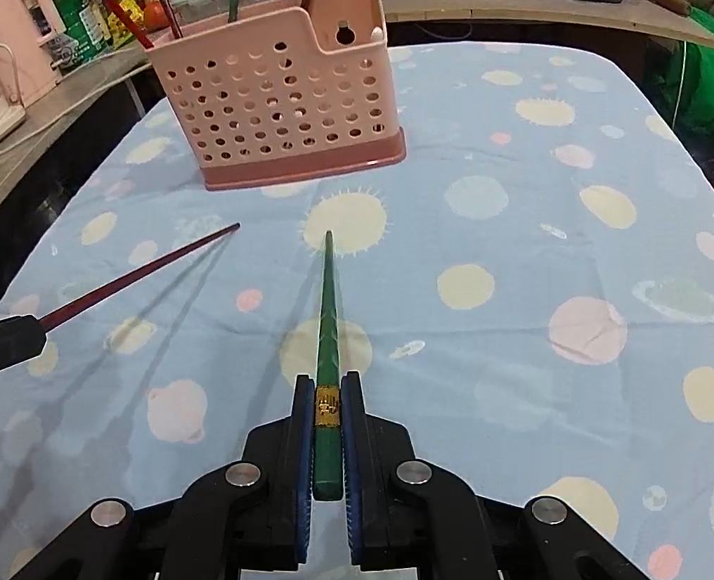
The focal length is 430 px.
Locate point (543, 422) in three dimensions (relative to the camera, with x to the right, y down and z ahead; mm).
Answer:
(94, 66, 198)

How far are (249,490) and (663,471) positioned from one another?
0.21m

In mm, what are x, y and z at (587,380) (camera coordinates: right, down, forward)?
(124, 48, 206)

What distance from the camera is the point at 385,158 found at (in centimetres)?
35.2

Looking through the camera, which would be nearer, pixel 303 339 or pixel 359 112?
pixel 303 339

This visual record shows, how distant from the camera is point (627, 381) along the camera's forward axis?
0.655 ft

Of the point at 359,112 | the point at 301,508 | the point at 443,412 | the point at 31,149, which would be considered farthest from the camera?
the point at 31,149

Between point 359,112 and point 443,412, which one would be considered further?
point 359,112

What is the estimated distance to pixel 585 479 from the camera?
0.17m

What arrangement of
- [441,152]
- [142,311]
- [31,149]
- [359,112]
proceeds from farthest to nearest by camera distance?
[31,149] → [441,152] → [359,112] → [142,311]

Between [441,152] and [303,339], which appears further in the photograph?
[441,152]

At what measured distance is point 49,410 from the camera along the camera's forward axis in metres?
0.25

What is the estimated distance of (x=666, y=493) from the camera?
0.16 meters

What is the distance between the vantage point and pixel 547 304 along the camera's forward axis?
24.0cm

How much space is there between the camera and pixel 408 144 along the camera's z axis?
0.37 m

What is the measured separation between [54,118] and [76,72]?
0.30 m

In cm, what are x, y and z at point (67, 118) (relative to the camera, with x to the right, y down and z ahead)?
(-40.3, -24.1, 47.7)

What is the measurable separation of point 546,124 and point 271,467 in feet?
1.28

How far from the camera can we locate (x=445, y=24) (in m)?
0.59

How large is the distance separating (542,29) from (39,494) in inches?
34.12

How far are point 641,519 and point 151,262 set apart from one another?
377 mm

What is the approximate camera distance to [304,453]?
8.4 cm

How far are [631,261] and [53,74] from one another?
0.94m
